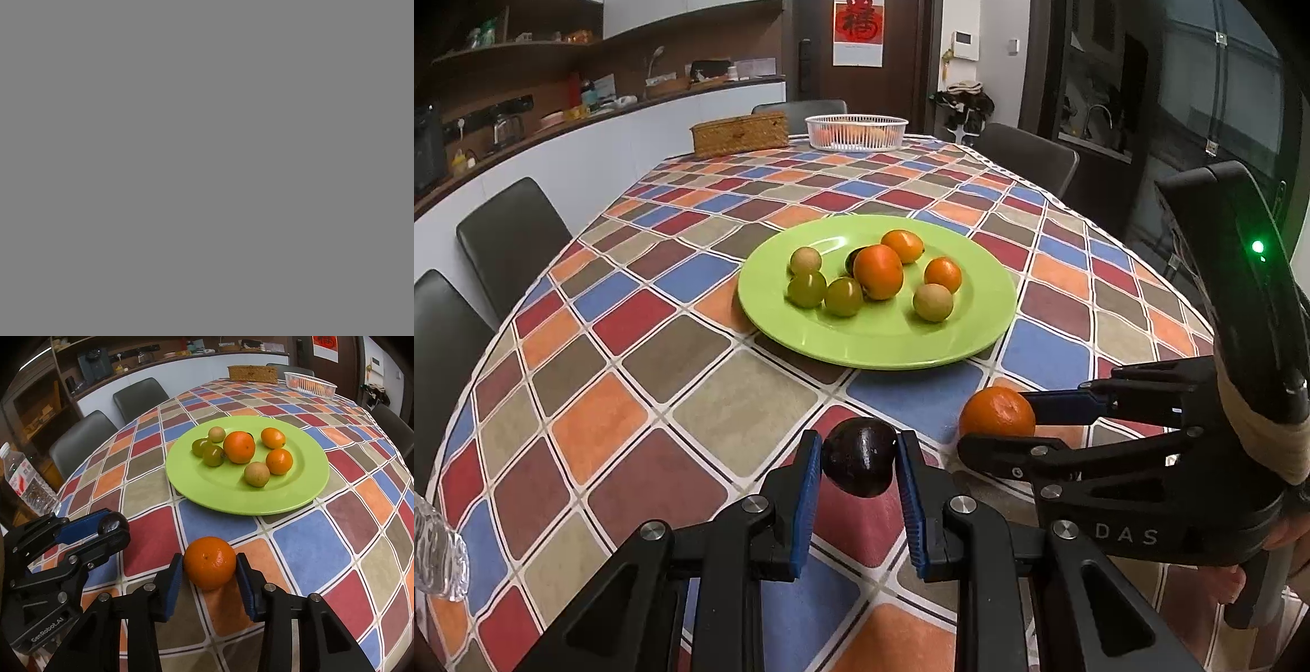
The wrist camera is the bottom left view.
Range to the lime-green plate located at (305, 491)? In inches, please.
approx. 5.4 in
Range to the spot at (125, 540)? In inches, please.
approx. 4.2 in
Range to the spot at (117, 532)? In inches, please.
approx. 3.9 in
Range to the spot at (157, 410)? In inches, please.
approx. 17.6 in
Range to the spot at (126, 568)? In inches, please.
approx. 5.6 in
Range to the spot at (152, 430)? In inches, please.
approx. 13.1 in
